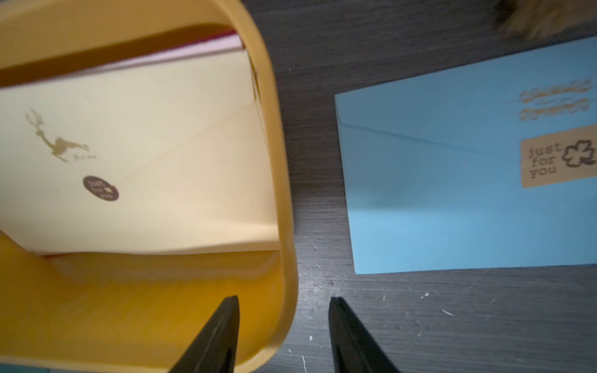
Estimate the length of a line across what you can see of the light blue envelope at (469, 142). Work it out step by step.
True size ~ 11.1 cm
Opposite edges: (466, 66), (475, 267)
Size in the image = sqrt((475 - 466)**2 + (267 - 66)**2) = 201 px
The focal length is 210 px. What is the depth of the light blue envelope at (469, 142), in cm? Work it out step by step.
Distance = focal length * true size / size in the image = 210 * 11.1 / 201 = 11.6 cm
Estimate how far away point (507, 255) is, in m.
0.125
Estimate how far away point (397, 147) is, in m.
0.126
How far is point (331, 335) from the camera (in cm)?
8.7
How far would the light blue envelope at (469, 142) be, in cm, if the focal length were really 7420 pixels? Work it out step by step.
Distance = focal length * true size / size in the image = 7420 * 11.1 / 201 = 409.8 cm
